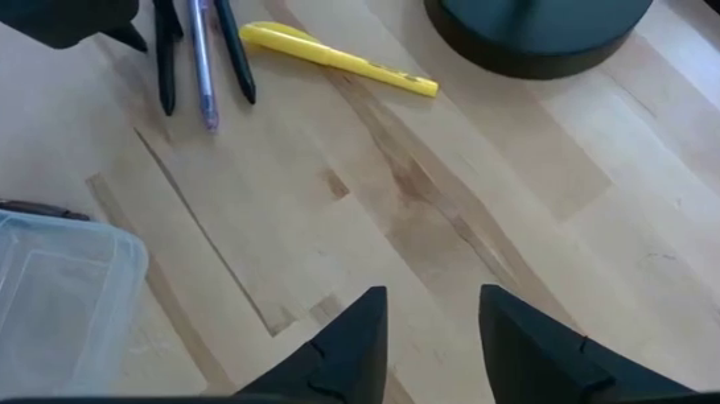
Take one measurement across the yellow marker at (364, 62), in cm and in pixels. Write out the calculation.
Real size ≈ 13.6 cm
Edge pixels: (242, 26), (437, 84)
Size in pixels = √((437 − 242)² + (84 − 26)²) = 203 px
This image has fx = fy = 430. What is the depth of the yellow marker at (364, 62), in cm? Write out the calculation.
Depth = focal length × real size / size in pixels = 430 × 13.6 / 203 = 28.8 cm
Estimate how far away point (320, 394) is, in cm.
5.8
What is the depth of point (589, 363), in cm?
6.8
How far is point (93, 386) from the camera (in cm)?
24.5
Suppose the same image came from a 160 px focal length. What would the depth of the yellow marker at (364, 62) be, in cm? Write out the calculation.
Depth = focal length × real size / size in pixels = 160 × 13.6 / 203 = 10.7 cm
